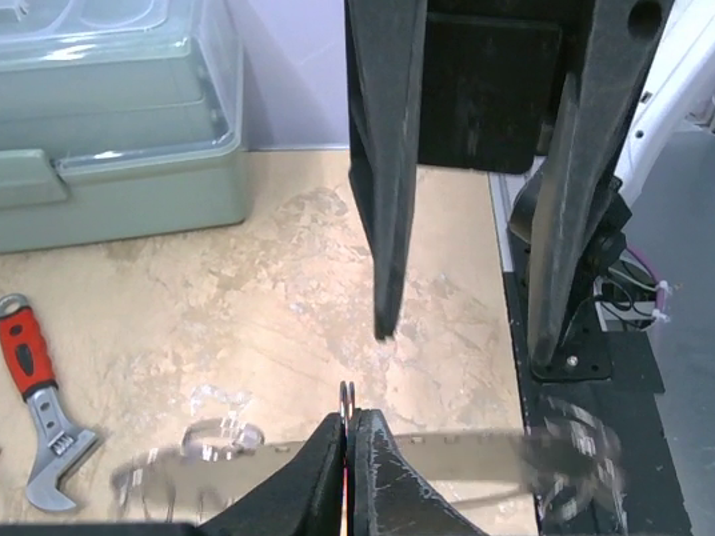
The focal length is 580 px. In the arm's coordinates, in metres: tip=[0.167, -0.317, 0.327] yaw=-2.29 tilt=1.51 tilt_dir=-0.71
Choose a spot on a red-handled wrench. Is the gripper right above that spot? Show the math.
Red-handled wrench: at (68, 440)
Spot straight below the gripper: below the picture
Offset right in the picture ≈ -0.274 m
Offset up in the picture ≈ 0.146 m
Picture right, in the arm's axes = (cos(yaw), sin(yaw)) = (cos(-2.29), sin(-2.29)) = (-0.659, -0.752)
Picture up, in the arm's axes = (-sin(yaw), cos(yaw)) = (0.752, -0.659)
Move = offset right × picture right + offset up × picture up = -0.274 × (-0.659, -0.752) + 0.146 × (0.752, -0.659) = (0.290, 0.110) m
New position = tip + move = (0.167, -0.317) + (0.290, 0.110) = (0.457, -0.207) m
Distance to move = √(0.290² + 0.110²) = 0.310 m
Lined up (within 0.02 m)? 0.310 ≥ 0.02, so no
